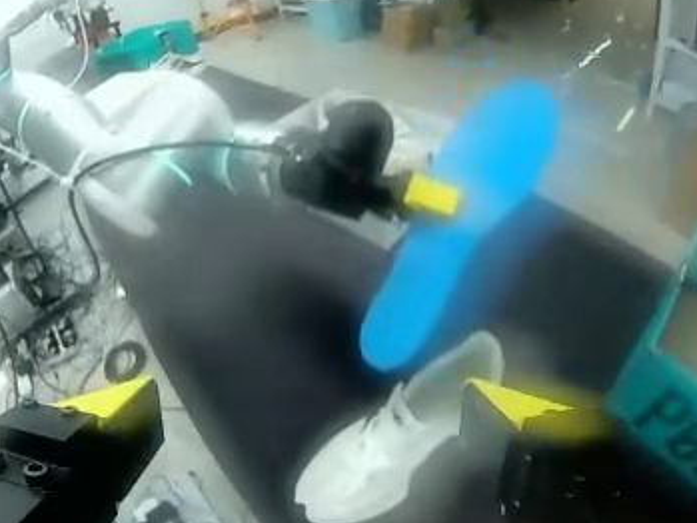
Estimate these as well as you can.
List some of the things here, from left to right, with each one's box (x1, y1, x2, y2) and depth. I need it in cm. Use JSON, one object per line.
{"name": "teal box", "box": [94, 20, 200, 76], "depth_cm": 160.8}
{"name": "cardboard box", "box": [381, 4, 435, 52], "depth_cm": 315.3}

